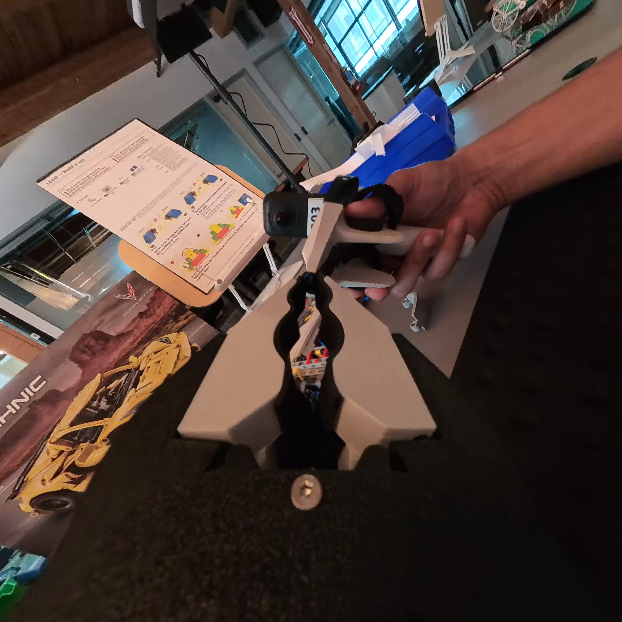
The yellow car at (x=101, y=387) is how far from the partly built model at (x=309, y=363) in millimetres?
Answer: 350 mm.
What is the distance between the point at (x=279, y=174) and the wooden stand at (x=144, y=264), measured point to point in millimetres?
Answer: 4699 mm.
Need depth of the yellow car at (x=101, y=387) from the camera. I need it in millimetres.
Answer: 412 mm.
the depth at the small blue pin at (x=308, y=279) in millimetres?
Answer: 135 mm.
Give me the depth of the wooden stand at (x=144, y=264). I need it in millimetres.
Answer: 555 mm.
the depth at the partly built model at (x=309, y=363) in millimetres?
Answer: 309 mm.
